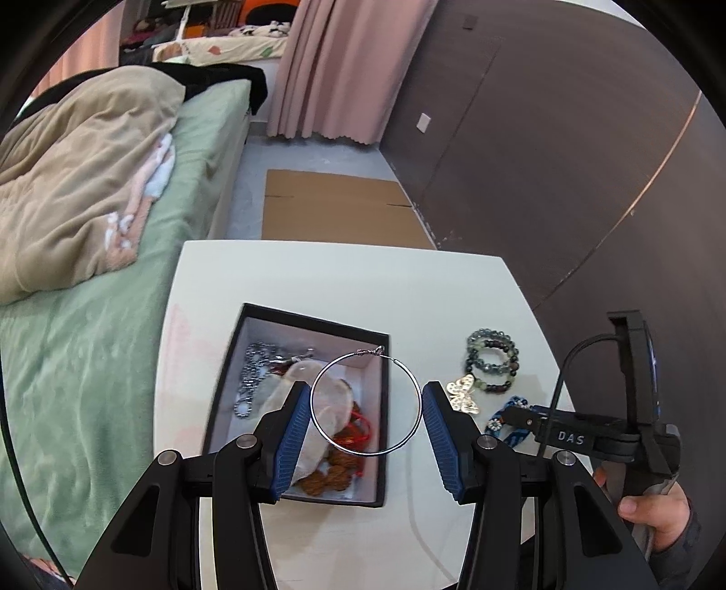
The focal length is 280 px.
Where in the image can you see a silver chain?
[248, 379]

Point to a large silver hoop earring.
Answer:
[410,376]

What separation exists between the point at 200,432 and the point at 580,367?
0.75 metres

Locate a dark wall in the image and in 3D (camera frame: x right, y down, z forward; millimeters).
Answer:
(544,159), at (508, -443, 577)

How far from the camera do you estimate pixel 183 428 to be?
0.16 metres

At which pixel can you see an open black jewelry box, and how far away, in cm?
(313, 320), 18.5 cm

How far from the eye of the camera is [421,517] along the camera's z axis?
174mm

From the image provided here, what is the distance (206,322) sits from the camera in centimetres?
21.5

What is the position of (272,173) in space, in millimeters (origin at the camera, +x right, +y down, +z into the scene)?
(-431, -659, 1128)

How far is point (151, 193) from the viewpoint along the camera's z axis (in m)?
0.27

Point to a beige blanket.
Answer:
(81,191)

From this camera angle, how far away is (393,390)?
233mm

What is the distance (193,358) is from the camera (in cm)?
19.4

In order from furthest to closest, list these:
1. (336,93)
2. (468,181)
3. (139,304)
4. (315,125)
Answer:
1. (315,125)
2. (336,93)
3. (468,181)
4. (139,304)

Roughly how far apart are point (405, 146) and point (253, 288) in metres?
1.38

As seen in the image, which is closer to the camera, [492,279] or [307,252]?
[307,252]

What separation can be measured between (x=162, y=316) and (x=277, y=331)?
0.14 meters

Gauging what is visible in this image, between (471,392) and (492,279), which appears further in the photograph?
(492,279)

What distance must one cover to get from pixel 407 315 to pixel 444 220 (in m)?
0.90

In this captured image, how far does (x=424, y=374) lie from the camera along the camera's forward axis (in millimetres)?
251

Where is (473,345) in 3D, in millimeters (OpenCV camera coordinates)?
(115, 31, 280)

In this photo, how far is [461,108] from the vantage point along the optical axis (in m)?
0.85
